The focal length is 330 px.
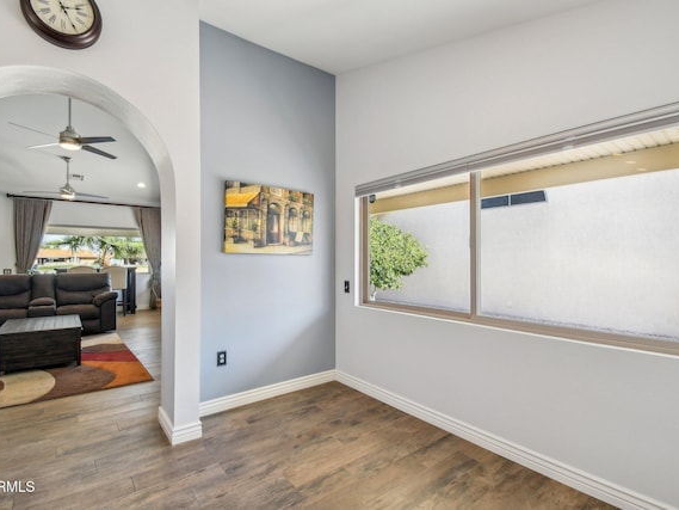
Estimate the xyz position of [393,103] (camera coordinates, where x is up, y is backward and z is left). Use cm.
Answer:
(134, -295, -47)

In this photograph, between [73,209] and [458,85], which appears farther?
[73,209]

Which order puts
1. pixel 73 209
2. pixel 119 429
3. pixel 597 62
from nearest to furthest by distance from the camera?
pixel 597 62 → pixel 119 429 → pixel 73 209

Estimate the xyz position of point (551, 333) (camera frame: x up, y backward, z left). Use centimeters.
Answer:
(-48, -207, -130)

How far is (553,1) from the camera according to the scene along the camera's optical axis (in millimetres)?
1949

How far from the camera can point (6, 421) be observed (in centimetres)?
251

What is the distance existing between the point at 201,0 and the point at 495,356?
3209 millimetres

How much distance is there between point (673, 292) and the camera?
68.8 inches

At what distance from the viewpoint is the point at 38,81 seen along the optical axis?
1.87m

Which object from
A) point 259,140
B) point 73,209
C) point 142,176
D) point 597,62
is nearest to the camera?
point 597,62

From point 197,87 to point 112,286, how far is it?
652 centimetres

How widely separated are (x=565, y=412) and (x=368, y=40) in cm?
296

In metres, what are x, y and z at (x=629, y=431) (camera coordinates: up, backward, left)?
(-0.91, -1.74, -1.49)

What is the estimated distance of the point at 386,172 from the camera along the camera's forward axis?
3.01 m

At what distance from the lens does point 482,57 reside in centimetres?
236

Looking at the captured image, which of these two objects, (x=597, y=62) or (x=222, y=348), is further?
(x=222, y=348)

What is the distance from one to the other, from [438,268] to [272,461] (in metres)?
1.87

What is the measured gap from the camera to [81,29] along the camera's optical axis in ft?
6.02

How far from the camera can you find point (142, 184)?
6.61 meters

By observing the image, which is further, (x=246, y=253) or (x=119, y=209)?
(x=119, y=209)

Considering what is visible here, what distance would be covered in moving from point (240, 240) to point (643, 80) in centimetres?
273

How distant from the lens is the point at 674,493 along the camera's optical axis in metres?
1.62

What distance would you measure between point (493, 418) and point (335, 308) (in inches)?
68.5
